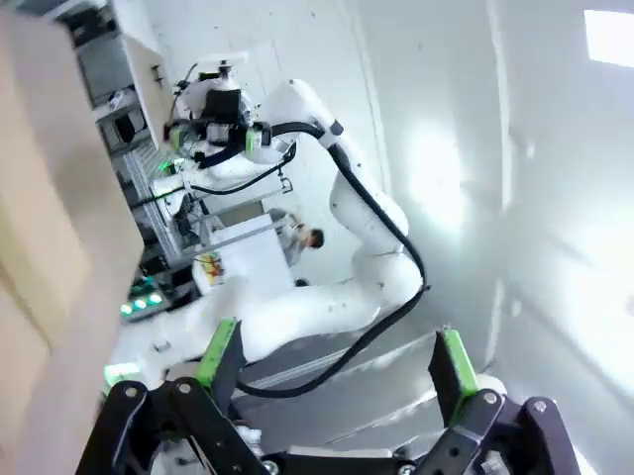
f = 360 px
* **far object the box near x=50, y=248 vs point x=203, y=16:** point x=203, y=16
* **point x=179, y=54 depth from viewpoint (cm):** 245
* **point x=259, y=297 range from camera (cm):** 71
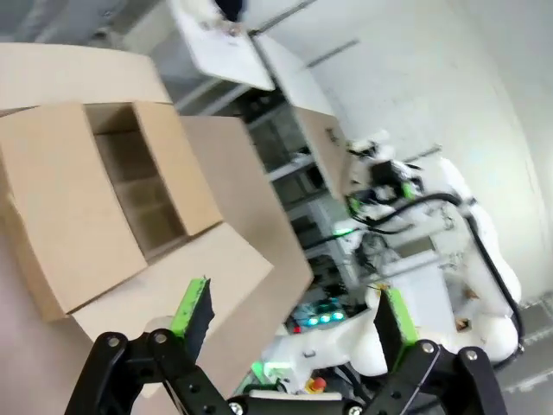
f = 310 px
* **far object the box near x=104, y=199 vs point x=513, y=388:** point x=513, y=388
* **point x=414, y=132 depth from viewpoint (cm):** 270
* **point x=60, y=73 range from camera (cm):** 35
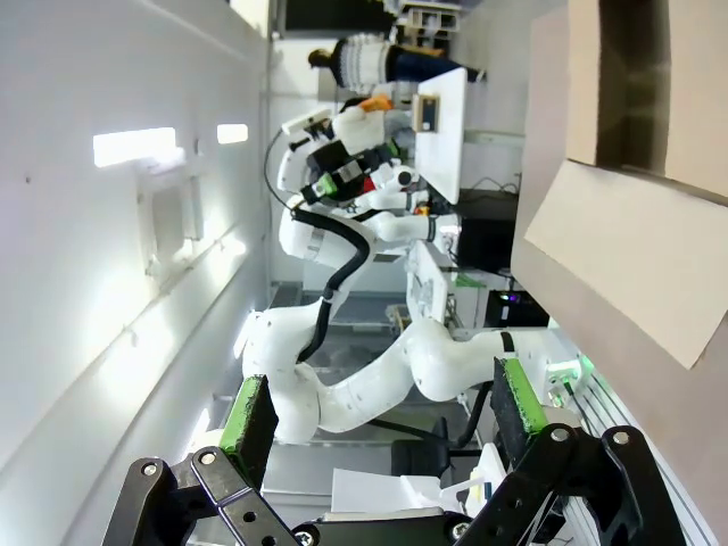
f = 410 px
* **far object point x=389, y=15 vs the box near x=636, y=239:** point x=389, y=15
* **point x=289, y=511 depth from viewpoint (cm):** 288
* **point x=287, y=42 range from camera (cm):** 427
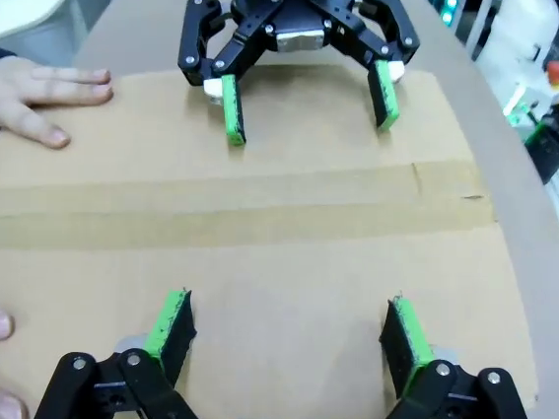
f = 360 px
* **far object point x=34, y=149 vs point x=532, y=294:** point x=532, y=294
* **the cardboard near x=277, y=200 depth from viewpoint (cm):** 19
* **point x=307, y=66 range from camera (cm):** 25
